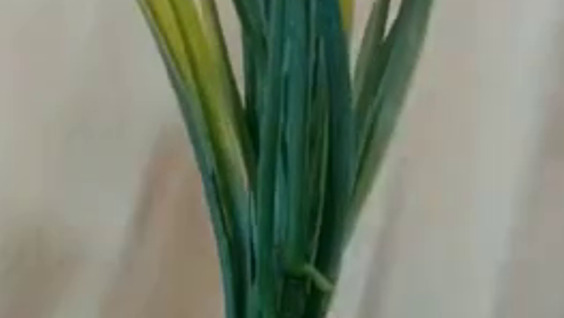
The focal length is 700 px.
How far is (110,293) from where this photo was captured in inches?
9.17

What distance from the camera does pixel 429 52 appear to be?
269 mm

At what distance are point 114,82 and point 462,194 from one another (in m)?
0.131

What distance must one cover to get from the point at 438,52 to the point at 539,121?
45 millimetres

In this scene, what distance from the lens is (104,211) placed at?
239 millimetres

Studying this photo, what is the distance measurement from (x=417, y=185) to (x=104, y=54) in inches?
4.81

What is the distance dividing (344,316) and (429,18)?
11.4cm

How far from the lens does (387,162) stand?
0.843ft

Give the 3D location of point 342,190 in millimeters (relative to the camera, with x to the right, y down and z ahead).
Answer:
(9, 5, 110)

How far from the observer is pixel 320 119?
0.367ft

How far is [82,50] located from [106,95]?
19mm

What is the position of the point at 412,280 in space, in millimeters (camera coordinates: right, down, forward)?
(46, 43, 248)

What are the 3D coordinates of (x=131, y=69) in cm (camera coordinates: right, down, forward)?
(-5.5, -3.2, 25.2)

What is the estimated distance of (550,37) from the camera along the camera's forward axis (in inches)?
10.87

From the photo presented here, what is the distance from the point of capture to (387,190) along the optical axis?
0.255 meters

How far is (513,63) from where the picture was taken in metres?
0.272

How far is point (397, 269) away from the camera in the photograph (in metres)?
0.249

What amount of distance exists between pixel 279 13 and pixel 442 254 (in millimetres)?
163
